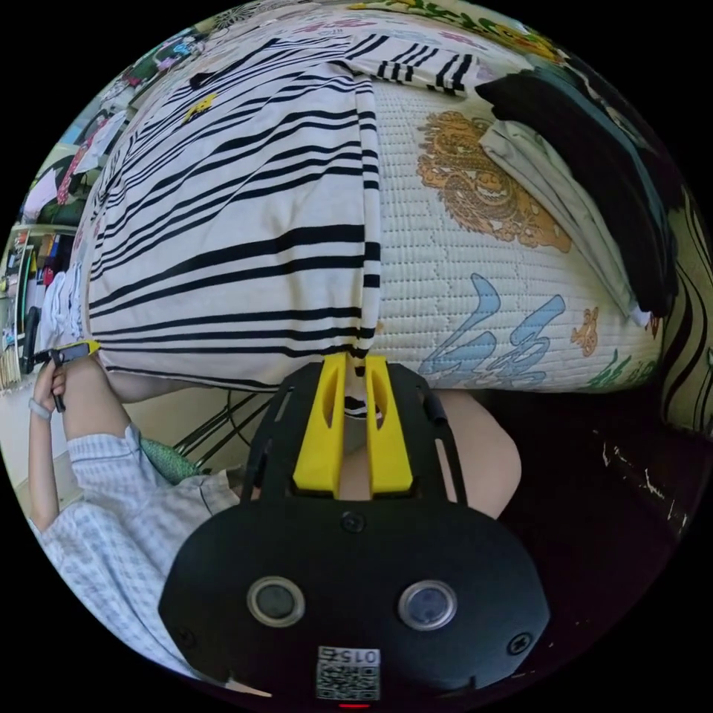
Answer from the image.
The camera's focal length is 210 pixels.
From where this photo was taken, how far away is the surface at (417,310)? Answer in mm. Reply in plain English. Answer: Approximately 176 mm.
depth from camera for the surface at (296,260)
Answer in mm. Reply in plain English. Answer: I'd say 167 mm.
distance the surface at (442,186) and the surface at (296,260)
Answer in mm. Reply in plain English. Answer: Approximately 159 mm.
